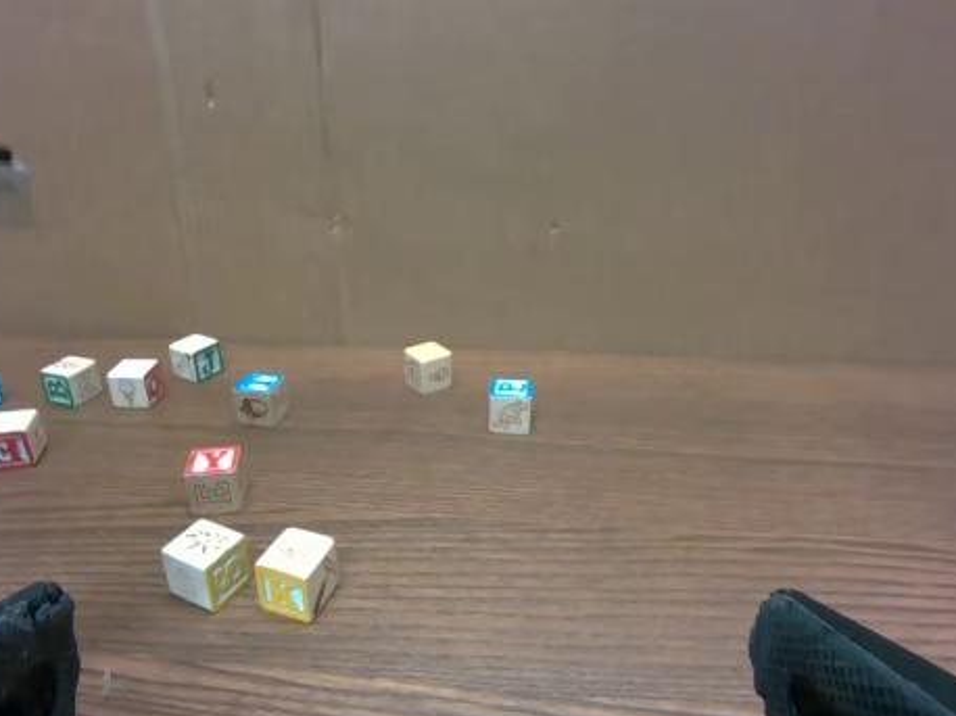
compared to the red-edged cube at (x=216, y=481), the red-marked cube at (x=11, y=439) is more to the left in this shot.
The side of the image the cream cube at (x=207, y=554) must move toward to reach the red-marked cube at (x=11, y=439) is the left.
Vertical direction of the red-marked cube at (x=11, y=439) from the cream cube at (x=207, y=554) in the frame: up
